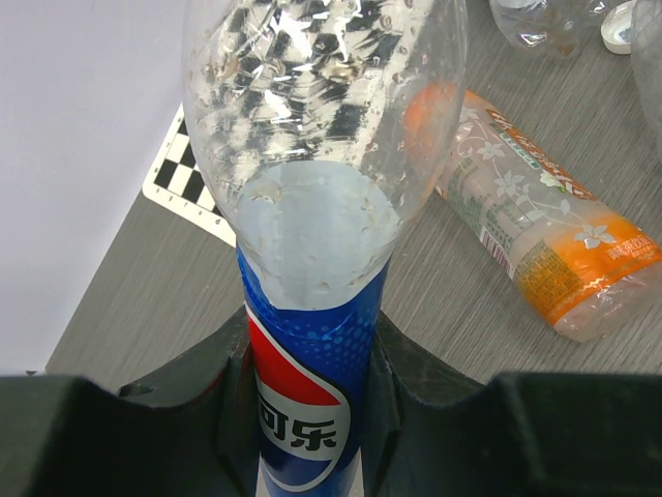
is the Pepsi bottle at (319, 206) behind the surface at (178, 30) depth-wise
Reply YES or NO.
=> NO
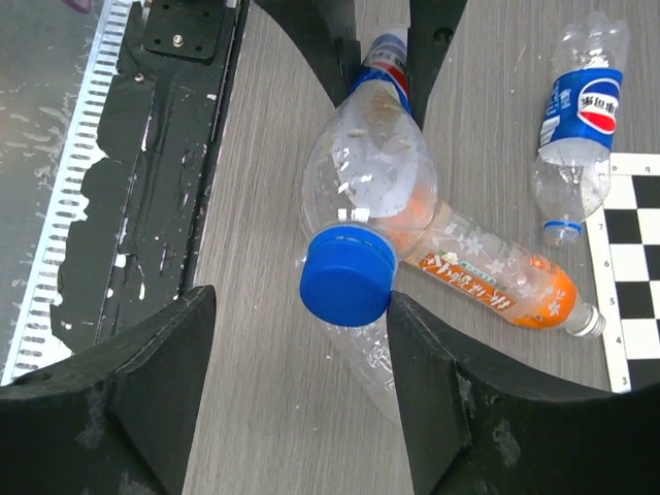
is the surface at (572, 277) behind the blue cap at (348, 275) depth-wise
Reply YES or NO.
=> YES
